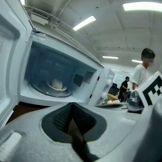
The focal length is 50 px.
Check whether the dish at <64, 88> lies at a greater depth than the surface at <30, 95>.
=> Yes.
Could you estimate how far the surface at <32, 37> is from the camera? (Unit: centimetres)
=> About 9 centimetres.
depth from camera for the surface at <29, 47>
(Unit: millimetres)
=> About 93 millimetres.
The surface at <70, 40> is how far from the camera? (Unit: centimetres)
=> About 291 centimetres.
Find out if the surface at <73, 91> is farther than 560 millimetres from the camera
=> No.
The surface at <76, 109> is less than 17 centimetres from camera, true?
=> Yes.
